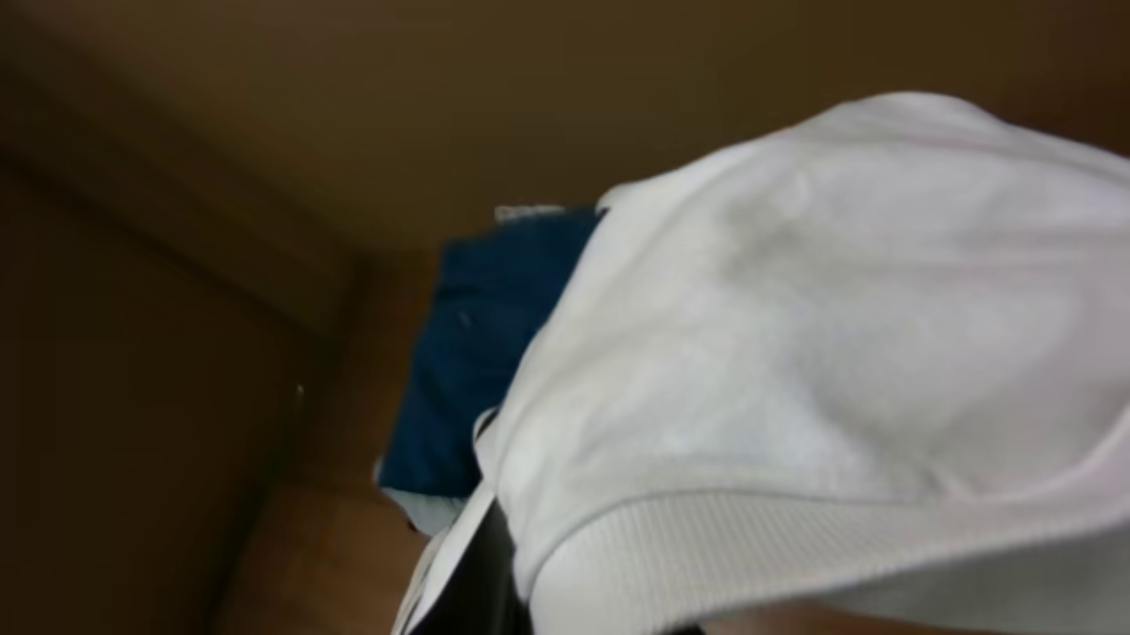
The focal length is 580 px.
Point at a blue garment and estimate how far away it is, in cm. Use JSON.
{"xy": [479, 373], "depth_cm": 39.3}
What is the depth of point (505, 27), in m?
0.330
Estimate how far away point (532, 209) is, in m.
0.512
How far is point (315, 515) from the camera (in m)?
0.579
